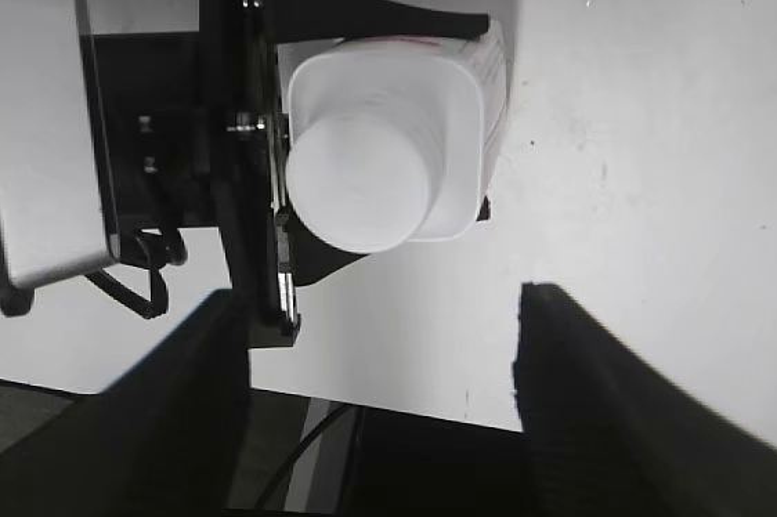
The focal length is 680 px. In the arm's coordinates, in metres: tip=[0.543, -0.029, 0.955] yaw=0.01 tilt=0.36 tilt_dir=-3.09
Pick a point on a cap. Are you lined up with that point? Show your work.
Cap: at (357, 181)
Where the gripper would land: (477, 176)
Error right in the image ≈ -0.024 m
Error up in the image ≈ 0.005 m
Image right, in the arm's axes = (cos(yaw), sin(yaw)) = (cos(0.01), sin(0.01)) = (1.000, 0.010)
Image up, in the arm's axes = (-sin(yaw), cos(yaw)) = (-0.010, 1.000)
Move = error right · image right + error up · image up = -0.024 · (1.000, 0.010) + 0.005 · (-0.010, 1.000) = (-0.024, 0.005) m
Target = tip + move = (0.543, -0.029) + (-0.024, 0.005) = (0.519, -0.024) m
Distance to move = √((-0.024)² + 0.005²) = 0.025 m
Lined up (within 0.02 m)? 0.025 ≥ 0.02, so no
